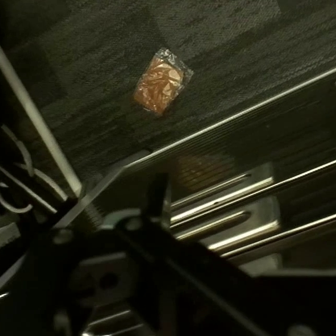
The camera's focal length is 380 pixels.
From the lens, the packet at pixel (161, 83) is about 1191 mm away.
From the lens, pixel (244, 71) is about 1120 mm away.
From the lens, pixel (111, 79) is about 1225 mm away.
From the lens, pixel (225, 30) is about 1095 mm away.
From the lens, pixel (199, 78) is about 1159 mm away.
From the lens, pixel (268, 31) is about 1069 mm away.
